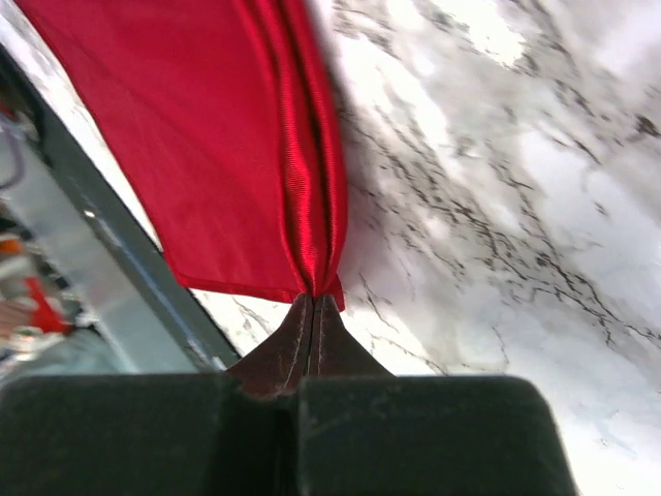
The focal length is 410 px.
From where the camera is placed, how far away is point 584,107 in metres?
0.094

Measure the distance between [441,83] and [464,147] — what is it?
19 millimetres

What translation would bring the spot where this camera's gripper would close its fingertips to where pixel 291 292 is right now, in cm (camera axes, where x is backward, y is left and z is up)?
(-7.2, 1.7, -0.4)

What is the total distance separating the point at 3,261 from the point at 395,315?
220.7 centimetres

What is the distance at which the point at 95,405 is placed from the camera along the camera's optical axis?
0.106 ft

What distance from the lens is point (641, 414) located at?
4.83 inches

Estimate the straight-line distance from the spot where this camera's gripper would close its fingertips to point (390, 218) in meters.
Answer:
0.042

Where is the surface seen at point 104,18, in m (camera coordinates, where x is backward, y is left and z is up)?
(-0.210, 0.120, 0.122)

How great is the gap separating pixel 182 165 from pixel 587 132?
0.669 feet

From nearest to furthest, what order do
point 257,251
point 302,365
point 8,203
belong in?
point 302,365, point 257,251, point 8,203

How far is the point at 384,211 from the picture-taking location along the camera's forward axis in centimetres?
15.1

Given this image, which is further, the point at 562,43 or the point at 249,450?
the point at 562,43

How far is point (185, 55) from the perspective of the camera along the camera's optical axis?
0.178 metres

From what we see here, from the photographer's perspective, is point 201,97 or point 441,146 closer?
point 441,146

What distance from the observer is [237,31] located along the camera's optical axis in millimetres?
150

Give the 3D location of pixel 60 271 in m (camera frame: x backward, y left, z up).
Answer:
(-0.799, 0.543, -0.042)

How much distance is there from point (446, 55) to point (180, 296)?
328mm

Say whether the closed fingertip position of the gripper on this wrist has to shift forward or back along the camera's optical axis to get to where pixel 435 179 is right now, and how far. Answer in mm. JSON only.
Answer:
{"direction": "back", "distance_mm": 19}

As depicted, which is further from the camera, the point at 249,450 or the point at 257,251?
the point at 257,251

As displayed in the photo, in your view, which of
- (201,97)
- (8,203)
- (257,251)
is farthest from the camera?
(8,203)

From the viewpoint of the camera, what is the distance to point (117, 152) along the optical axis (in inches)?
11.63

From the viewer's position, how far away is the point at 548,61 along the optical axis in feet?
0.307

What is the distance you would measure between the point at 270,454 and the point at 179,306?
14.20 inches

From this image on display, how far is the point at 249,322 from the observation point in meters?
0.292

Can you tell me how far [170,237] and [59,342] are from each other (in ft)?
2.837

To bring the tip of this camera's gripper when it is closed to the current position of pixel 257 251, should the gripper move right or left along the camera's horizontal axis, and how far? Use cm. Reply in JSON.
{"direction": "left", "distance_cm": 3.6}

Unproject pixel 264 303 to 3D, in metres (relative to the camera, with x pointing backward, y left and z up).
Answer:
(-0.259, 0.044, -0.034)
